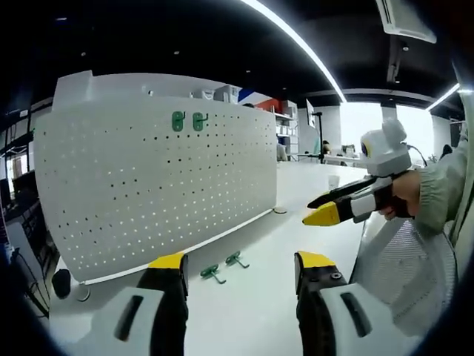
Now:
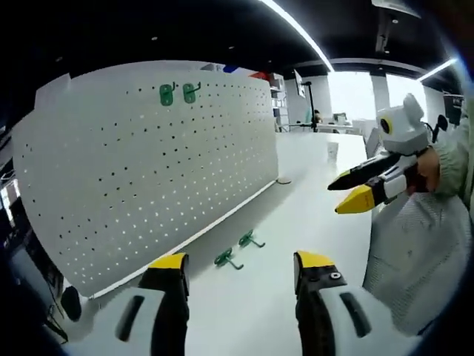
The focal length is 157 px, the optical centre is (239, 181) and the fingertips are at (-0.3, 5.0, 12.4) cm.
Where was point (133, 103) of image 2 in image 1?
[148, 124]
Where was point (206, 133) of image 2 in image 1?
[210, 158]
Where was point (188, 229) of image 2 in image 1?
[183, 242]
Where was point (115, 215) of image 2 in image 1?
[120, 218]
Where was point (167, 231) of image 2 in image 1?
[163, 240]
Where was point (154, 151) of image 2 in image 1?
[162, 169]
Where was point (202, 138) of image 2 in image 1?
[206, 163]
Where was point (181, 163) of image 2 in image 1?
[184, 183]
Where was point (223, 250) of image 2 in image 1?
[209, 266]
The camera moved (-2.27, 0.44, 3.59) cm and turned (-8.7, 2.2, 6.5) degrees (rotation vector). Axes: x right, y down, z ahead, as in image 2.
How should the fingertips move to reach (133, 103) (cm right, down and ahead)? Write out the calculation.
Match in image 1: (148, 124)
Lens distortion: too large to triangulate
Estimated depth ≈ 19.6 cm
Right of the camera ≈ -17.9 cm
Down from the camera ≈ -13.1 cm
Offset = (right, down, depth) - fingertips = (-17.9, -13.1, 19.6) - (-0.3, 5.0, 12.4) = (-17.6, -18.1, 7.2) cm
Would closing now pinch that exact spot? no
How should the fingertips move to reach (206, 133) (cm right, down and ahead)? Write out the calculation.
Match in image 1: (210, 158)
Lens distortion: small
Without the rotation = (210, 158) rotated by (8.7, -2.2, -6.5) degrees = (199, 137)
Shift in x = 199 - 206 = -7 px, too small to triangulate
Estimated depth ≈ 32.3 cm
Right of the camera ≈ -7.2 cm
Down from the camera ≈ -10.3 cm
Offset = (right, down, depth) - fingertips = (-7.2, -10.3, 32.3) - (-0.3, 5.0, 12.4) = (-6.9, -15.3, 19.9) cm
Would closing now pinch that exact spot? no
